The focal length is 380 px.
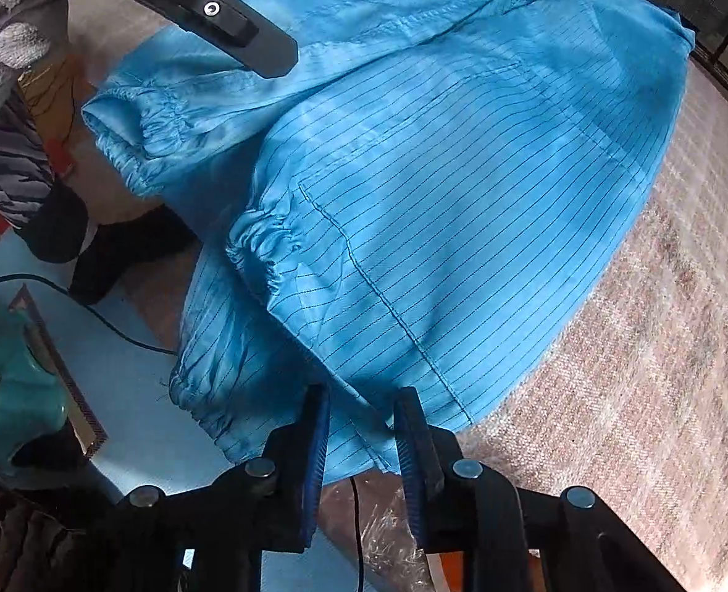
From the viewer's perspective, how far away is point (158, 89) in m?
0.144

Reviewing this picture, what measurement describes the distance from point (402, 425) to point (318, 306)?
0.173 ft

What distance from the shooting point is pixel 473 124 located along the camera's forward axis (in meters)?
0.160

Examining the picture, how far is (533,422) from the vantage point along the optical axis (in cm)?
13.9

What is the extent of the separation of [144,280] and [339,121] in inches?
18.55

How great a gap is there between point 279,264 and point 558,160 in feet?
0.448

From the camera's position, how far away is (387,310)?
0.139 metres

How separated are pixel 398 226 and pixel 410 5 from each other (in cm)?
19.2

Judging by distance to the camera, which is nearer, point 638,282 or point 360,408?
point 360,408

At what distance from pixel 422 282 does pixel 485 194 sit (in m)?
0.046

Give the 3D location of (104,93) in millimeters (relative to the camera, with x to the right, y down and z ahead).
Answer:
(-145, -115, 155)

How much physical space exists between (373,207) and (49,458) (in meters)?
0.546

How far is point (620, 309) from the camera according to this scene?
0.159 meters

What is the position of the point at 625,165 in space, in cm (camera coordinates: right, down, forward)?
(14.0, -7.0, 16.1)

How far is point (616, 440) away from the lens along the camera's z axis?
138 mm

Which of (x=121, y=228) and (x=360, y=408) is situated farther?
(x=121, y=228)

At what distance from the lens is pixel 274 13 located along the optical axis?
0.187 m

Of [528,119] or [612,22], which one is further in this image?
[612,22]

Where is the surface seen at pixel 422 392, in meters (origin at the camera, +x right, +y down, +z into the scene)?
(0.021, 0.035, 0.132)

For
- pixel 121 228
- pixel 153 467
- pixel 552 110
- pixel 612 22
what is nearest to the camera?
pixel 552 110

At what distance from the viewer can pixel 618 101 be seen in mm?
197

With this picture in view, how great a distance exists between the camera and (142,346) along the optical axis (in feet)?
1.504

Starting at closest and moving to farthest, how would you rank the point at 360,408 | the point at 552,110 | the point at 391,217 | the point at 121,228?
the point at 360,408, the point at 391,217, the point at 552,110, the point at 121,228
